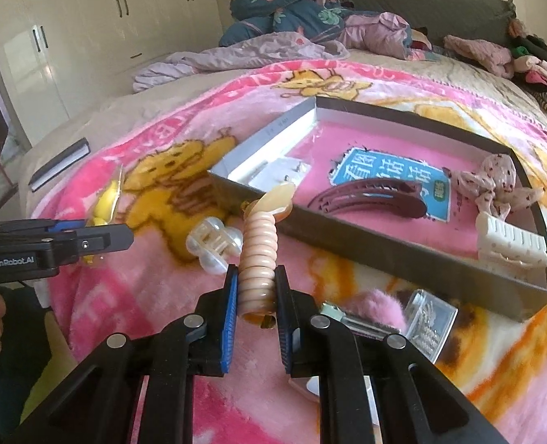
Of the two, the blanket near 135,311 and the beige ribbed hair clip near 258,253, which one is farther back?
The blanket.
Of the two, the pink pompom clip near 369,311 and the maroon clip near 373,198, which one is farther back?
The maroon clip.
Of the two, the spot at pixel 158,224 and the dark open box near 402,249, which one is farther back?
The spot at pixel 158,224.
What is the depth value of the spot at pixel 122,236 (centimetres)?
15.0 cm.
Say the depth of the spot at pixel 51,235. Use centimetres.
9.8 cm.
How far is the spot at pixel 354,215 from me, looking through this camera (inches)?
8.1 in.
